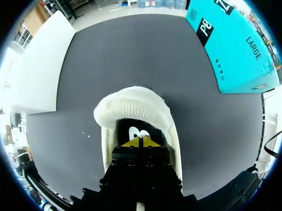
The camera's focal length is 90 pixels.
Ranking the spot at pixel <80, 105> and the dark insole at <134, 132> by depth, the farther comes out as the spot at pixel <80, 105>.
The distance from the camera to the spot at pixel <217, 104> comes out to 0.152 metres.
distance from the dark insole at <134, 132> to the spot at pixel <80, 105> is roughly 0.136 metres
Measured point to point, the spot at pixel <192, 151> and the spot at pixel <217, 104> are 0.114 metres apart.
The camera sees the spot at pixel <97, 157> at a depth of 0.150 metres.
